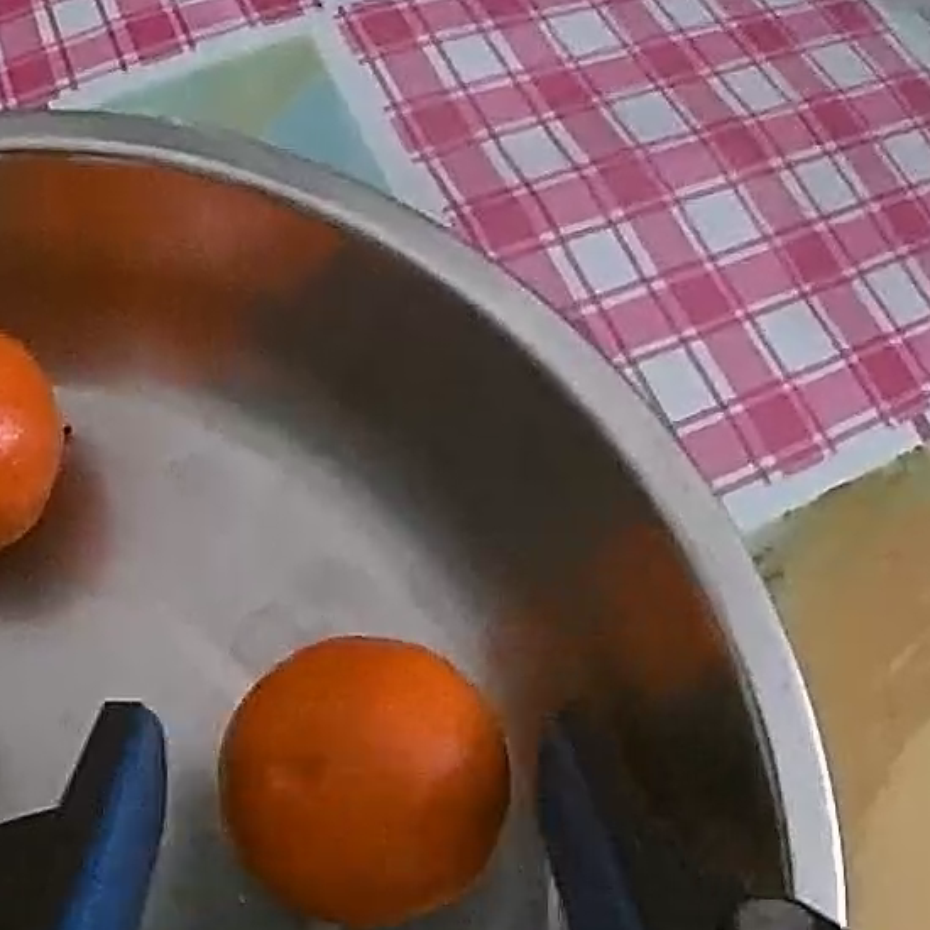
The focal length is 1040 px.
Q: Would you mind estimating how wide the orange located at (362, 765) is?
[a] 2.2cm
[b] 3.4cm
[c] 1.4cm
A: b
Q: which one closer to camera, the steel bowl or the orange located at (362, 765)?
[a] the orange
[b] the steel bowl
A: a
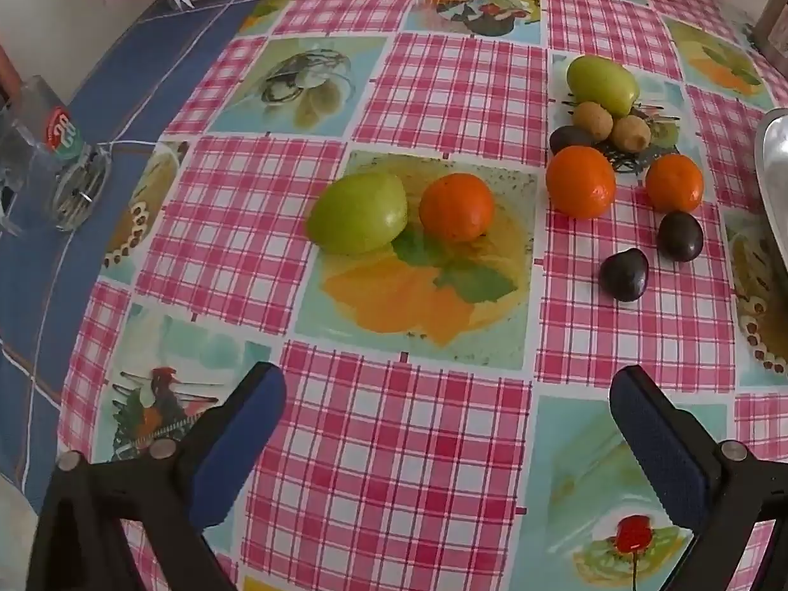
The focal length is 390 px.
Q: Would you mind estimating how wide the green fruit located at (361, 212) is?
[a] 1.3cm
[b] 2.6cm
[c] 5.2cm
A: c
